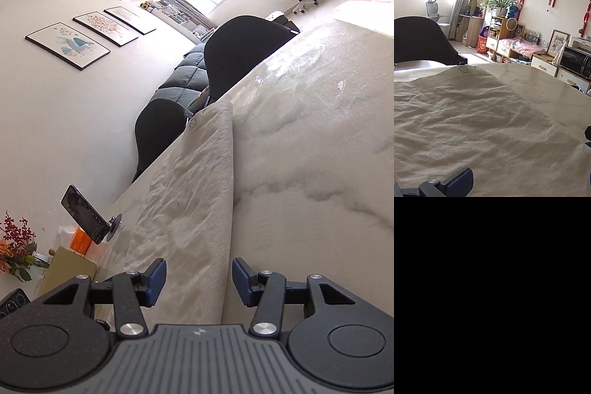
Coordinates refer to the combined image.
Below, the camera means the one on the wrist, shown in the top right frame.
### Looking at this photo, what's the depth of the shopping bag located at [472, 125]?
26 centimeters

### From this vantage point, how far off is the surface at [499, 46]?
340 centimeters

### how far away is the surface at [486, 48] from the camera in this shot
386 centimeters

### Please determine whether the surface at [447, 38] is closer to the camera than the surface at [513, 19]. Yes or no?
no

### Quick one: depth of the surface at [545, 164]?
21 centimeters

